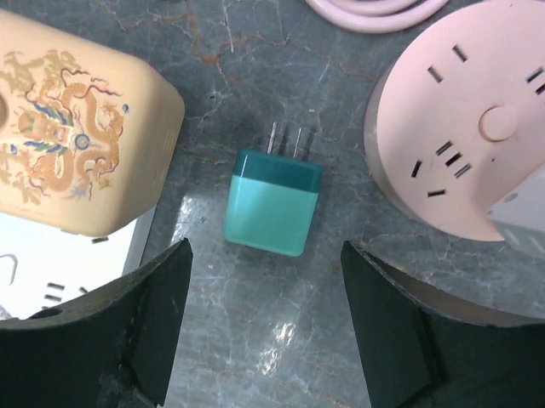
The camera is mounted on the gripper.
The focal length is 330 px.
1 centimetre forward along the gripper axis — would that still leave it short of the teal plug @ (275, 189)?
Yes
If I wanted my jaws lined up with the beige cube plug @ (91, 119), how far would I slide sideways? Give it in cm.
Left: 5 centimetres
